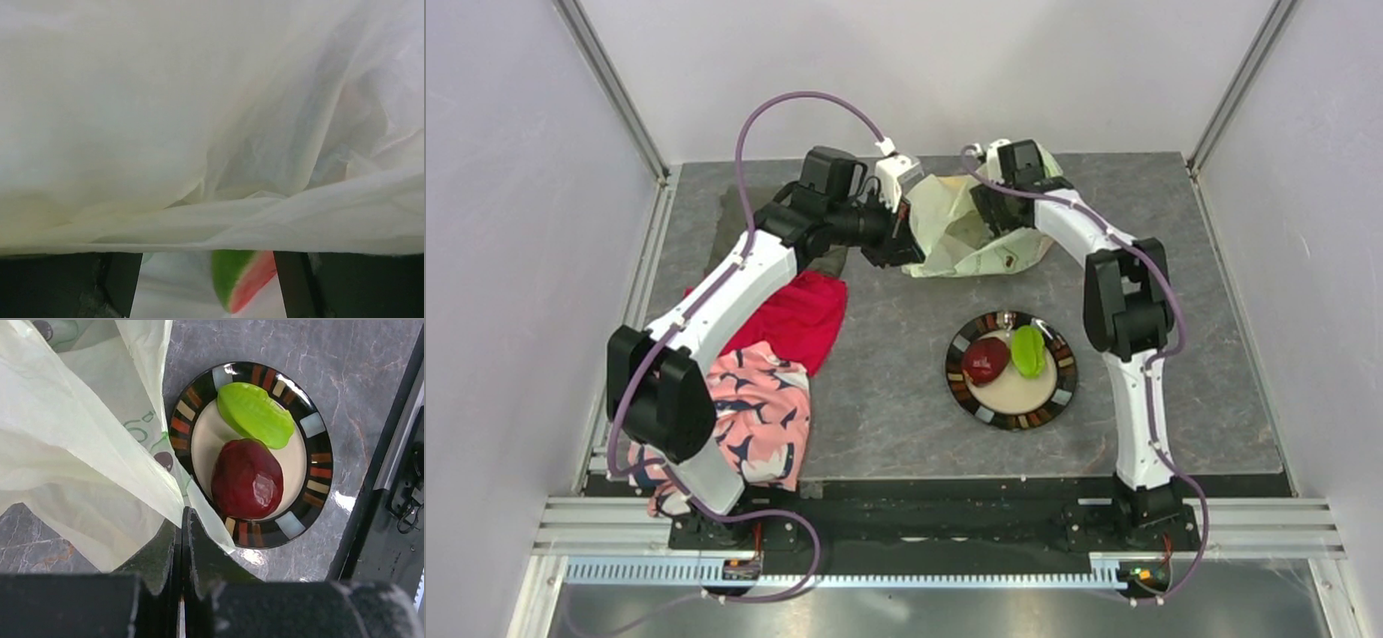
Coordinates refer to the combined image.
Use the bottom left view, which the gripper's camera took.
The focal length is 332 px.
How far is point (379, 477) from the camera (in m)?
0.496
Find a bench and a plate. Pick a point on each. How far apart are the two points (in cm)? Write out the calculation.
Bench: at (291, 321), depth ~ 47.0 cm
Plate: at (310, 427), depth ~ 42.8 cm
Difference across the image ~ 15.8 cm
Depth difference = 47.0 - 42.8 = 4.2 cm
Straight-line distance = sqrt(difference across the image**2 + depth difference**2) = sqrt(15.8**2 + 4.2**2) = 16.3 cm
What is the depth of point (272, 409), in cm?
37.1
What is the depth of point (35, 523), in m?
0.325
